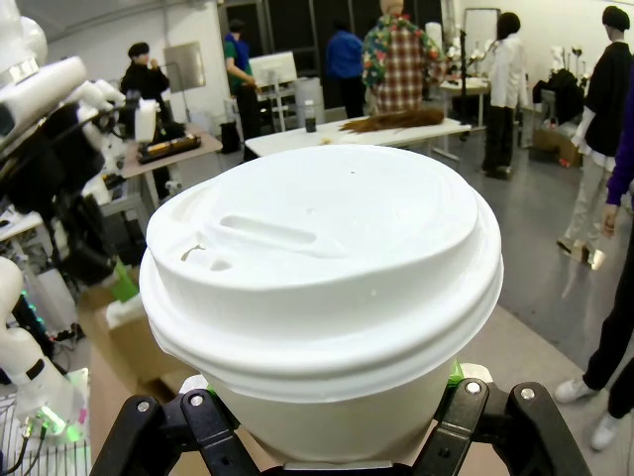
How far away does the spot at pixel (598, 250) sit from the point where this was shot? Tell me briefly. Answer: Around 7.1 feet.
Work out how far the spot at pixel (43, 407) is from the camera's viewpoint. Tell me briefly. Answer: I'd say 1.9 feet.
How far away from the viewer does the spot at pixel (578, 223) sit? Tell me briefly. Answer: 6.7 feet or so.
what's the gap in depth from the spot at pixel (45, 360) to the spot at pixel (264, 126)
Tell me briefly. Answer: by 13.3 feet
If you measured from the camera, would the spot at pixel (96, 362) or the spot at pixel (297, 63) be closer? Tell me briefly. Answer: the spot at pixel (96, 362)
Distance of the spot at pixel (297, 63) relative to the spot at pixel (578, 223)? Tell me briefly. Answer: approx 18.0 feet
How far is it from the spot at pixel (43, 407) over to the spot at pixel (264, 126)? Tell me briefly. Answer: Around 14.9 feet.
